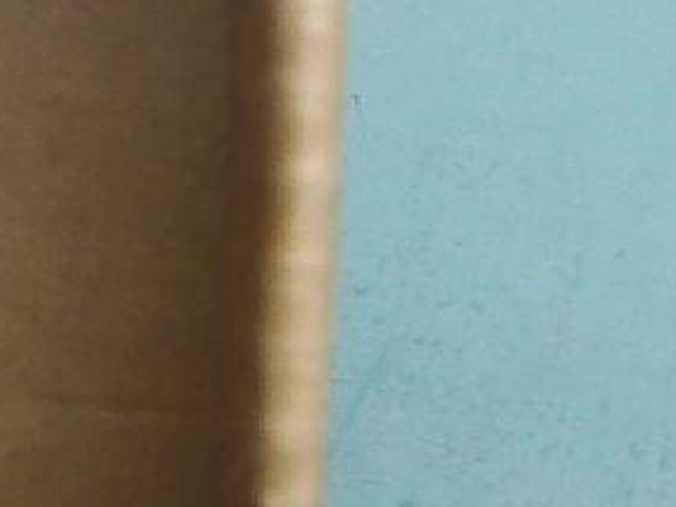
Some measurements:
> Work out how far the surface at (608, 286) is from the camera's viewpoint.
41.2cm
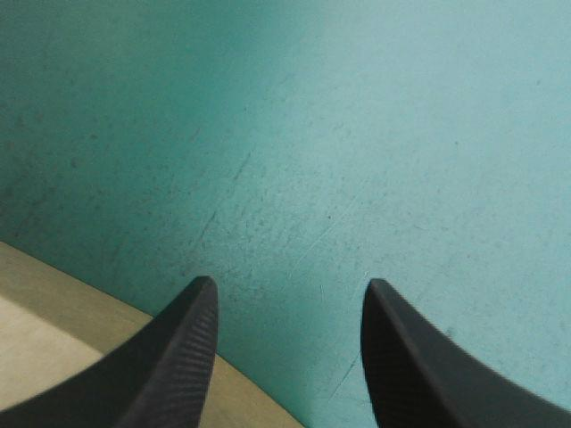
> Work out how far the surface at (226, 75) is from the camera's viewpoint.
36.0cm
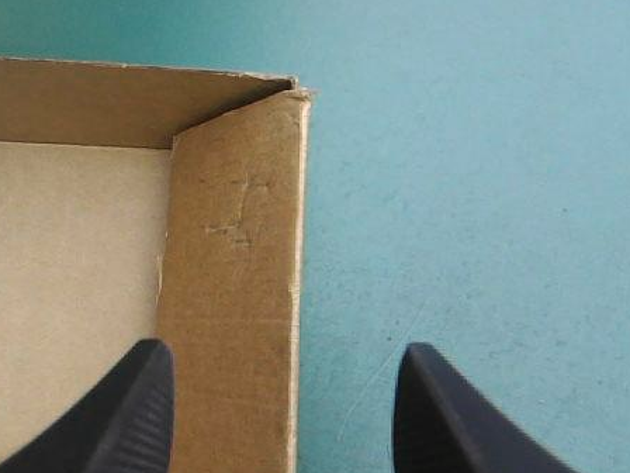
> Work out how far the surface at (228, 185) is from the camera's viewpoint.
29.0cm
